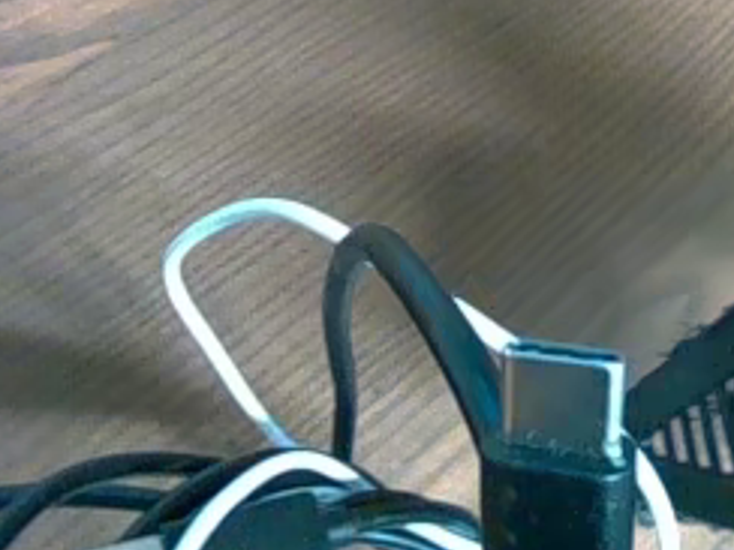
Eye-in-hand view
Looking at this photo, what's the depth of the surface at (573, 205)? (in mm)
about 351 millimeters
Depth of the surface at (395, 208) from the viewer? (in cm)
about 32.5 centimeters
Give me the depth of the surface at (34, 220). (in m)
about 0.287 meters
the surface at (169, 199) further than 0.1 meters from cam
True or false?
true
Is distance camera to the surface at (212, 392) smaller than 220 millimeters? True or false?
false
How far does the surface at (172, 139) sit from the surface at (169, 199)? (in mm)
about 20 millimeters
